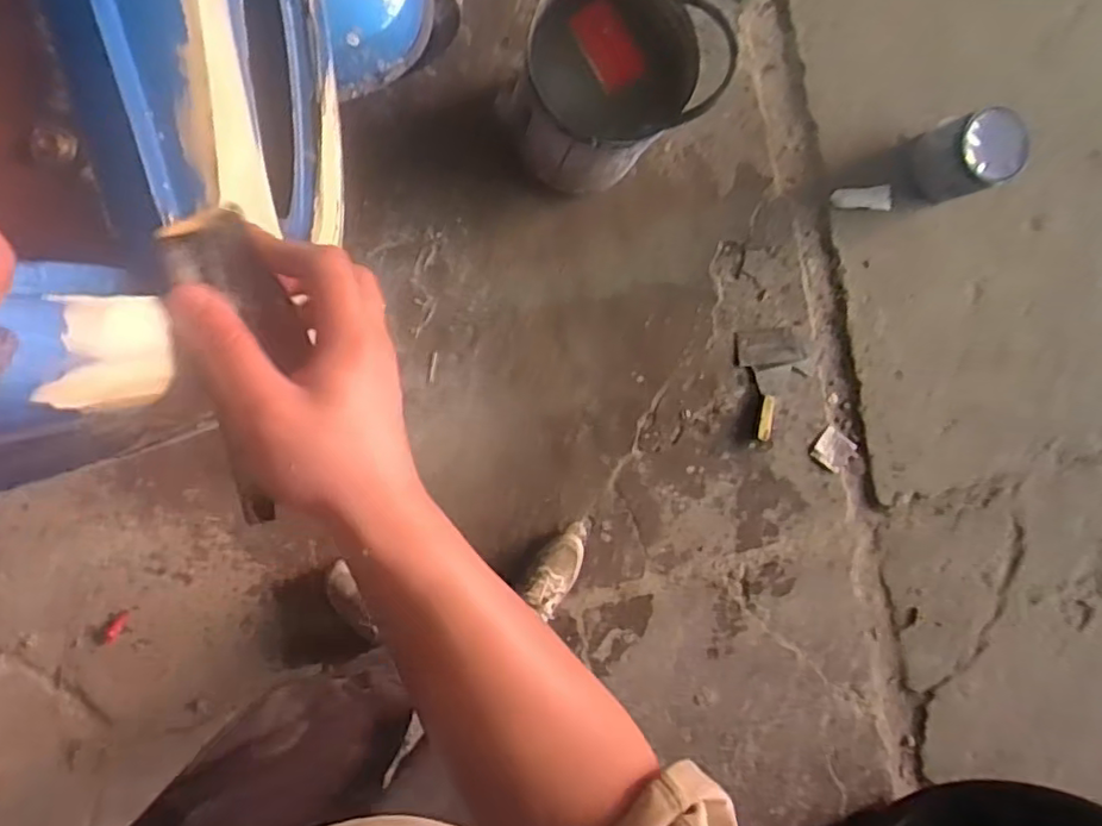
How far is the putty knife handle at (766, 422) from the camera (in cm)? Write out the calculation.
Opposite edges: (771, 395), (762, 442)
Real span: about 10.5 cm
Apparent span = sqrt((771 - 762)^2 + (442 - 395)^2) = 48 px
Focal length: about 690 px
Distance = focal length * real span / apparent span = 690 * 10.5 / 48 = 150.9 cm
